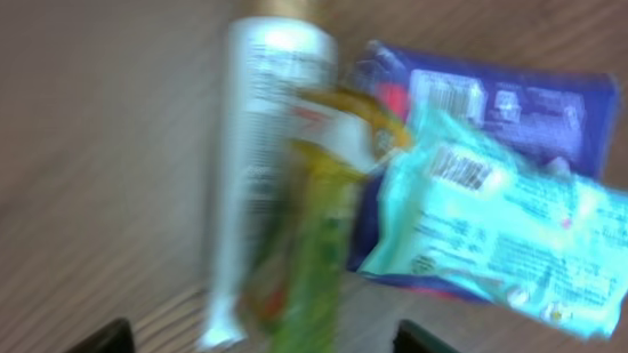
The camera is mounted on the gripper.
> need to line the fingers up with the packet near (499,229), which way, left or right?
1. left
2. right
2
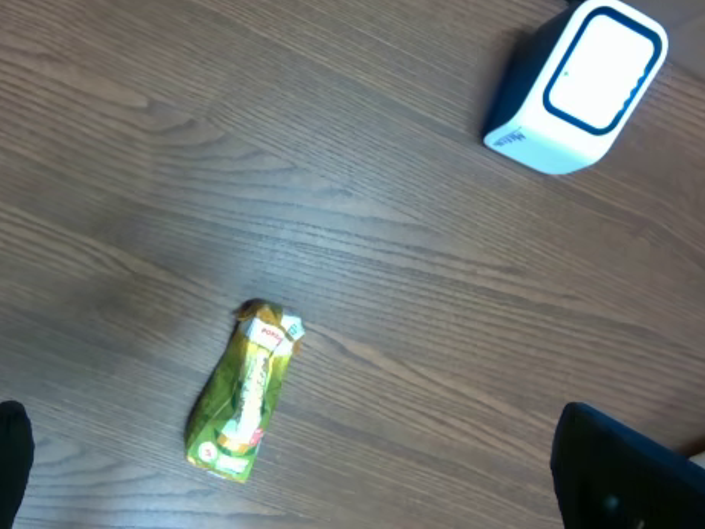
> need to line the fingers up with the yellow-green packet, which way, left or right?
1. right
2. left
2
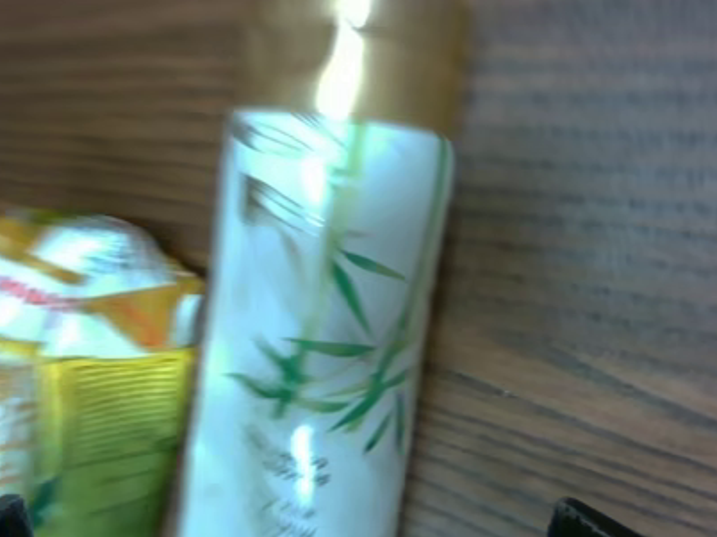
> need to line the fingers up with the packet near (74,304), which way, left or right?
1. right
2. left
2
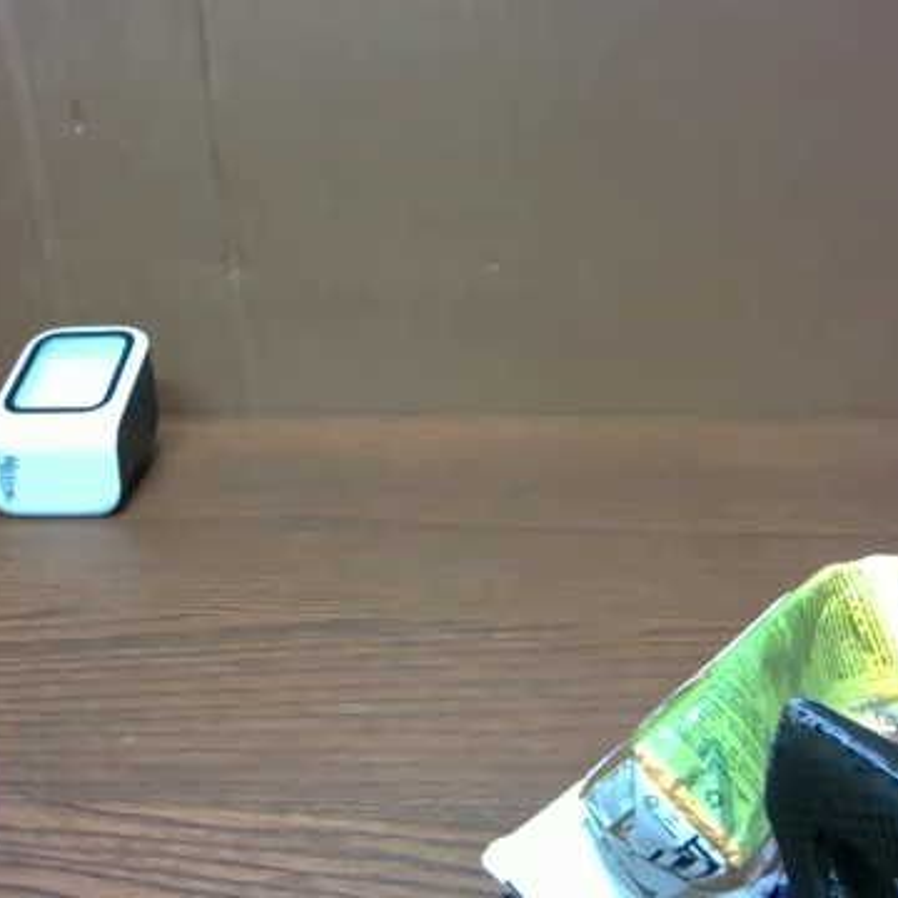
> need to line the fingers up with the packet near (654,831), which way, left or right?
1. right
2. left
1
